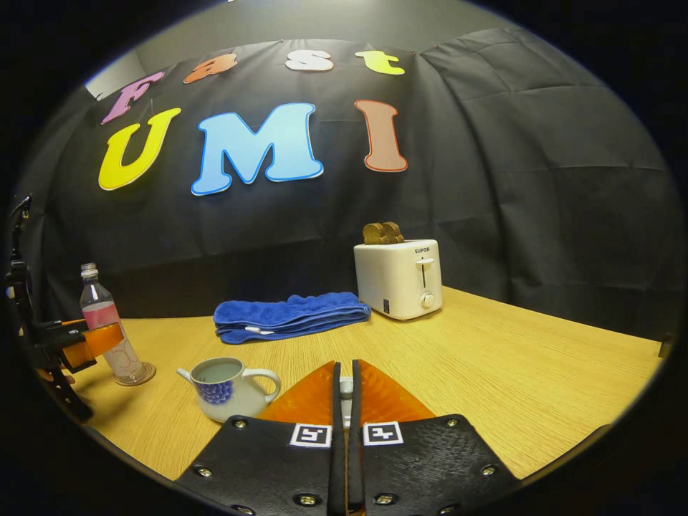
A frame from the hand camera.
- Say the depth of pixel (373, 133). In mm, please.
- It's 655 mm away.
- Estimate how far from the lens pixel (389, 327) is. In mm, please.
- Roughly 395 mm.
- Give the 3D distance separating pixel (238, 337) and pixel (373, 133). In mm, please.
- My estimate is 754 mm.
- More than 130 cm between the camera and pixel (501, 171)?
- no
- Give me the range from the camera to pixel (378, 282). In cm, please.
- Approximately 46.7 cm.
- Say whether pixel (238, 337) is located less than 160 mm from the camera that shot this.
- no
